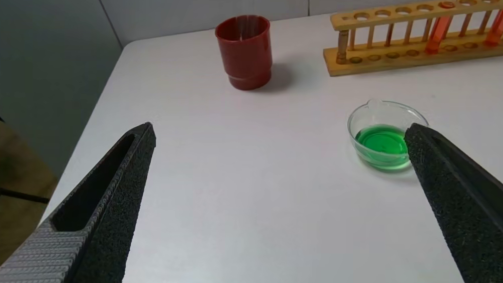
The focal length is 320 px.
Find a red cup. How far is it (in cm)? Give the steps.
Position in the image: (244, 50)
Opposite edges: (241, 15), (246, 90)
Span in the image = sqrt((246 - 241)^2 + (90 - 15)^2) = 75 px
Physical span: about 11.7 cm
Distance from the camera = focal length * physical span / span in the image = 320 * 11.7 / 75 = 49.9 cm
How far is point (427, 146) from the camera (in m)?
0.111
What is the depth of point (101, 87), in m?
0.800
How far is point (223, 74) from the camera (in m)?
0.546
